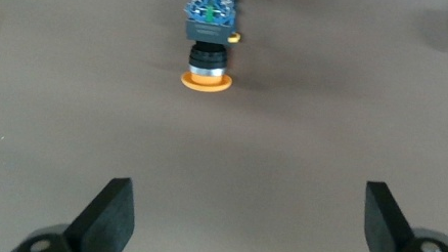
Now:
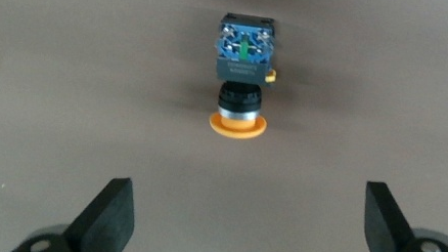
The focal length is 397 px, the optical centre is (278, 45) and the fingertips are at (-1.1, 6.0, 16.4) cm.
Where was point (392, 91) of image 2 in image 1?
[343, 56]
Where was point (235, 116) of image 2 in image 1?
[203, 72]
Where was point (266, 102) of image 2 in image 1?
[231, 62]
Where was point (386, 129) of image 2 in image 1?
[338, 90]
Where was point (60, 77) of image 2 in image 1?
[53, 39]
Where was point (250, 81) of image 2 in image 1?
[215, 41]
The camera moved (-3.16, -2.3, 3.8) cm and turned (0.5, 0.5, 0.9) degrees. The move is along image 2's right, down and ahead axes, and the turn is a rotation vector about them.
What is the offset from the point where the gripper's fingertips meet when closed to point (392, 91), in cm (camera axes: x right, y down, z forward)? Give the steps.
Match in image 1: (343, 56)
Lens distortion: small
With the camera's turn undone = (343, 56) rotated by (-0.5, -0.5, -0.9) degrees = (340, 58)
Parallax in x = 340 - 392 = -52 px
Pixels from centre = 340 - 278 = 62 px
Depth = (focal length * move right - pixels from centre * move ahead) / parallax = (397 * (-3.16) - 62 * 3.8) / (-52) = (-1254.52 - 235.6) / (-52) = -1490.12 / (-52) = 28.7 cm
Right of the camera = (x - centre x) * depth / focal length = (392 - 278) * 28.7 / 397 = 8.2 cm
Down from the camera = (y - centre y) * depth / focal length = (91 - 45) * 28.7 / 397 = 3.3 cm
Offset = (right, down, depth) - fingertips = (8.2, 3.3, 28.7) - (-1.1, 6.0, 16.4) = (9.3, -2.7, 12.3) cm
Between the fingers? no
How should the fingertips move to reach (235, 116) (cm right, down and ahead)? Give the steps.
Match in image 1: (203, 72)
Lens distortion: small
With the camera's turn undone = (203, 72) rotated by (-0.5, -0.5, -0.9) degrees = (200, 77)
Parallax in y = 77 - 116 = -39 px
Pixels from centre = 77 - 45 = 32 px
Depth = (focal length * move down - pixels from centre * move ahead) / parallax = (397 * (-2.3) - 32 * 3.8) / (-39) = (-913.1 - 121.6) / (-39) = -1034.7 / (-39) = 26.5 cm
Right of the camera = (x - centre x) * depth / focal length = (235 - 278) * 26.5 / 397 = -2.9 cm
Down from the camera = (y - centre y) * depth / focal length = (116 - 45) * 26.5 / 397 = 4.7 cm
Offset = (right, down, depth) - fingertips = (-2.9, 4.7, 26.5) - (-1.1, 6.0, 16.4) = (-1.8, -1.3, 10.1) cm
Between the fingers? no
